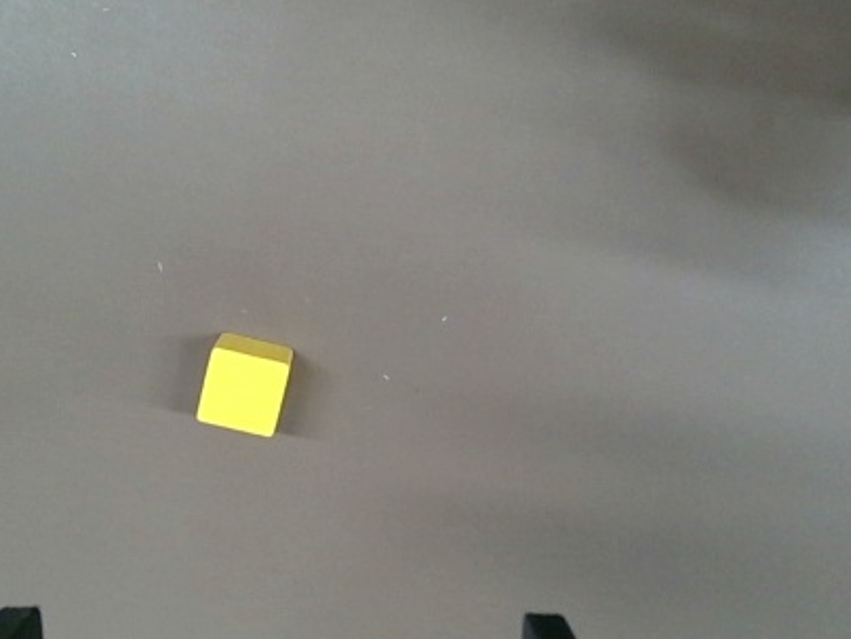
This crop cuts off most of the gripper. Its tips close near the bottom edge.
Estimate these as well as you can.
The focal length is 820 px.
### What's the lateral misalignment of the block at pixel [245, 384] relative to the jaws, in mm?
left 48 mm

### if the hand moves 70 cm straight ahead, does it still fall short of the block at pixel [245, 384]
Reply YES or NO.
NO

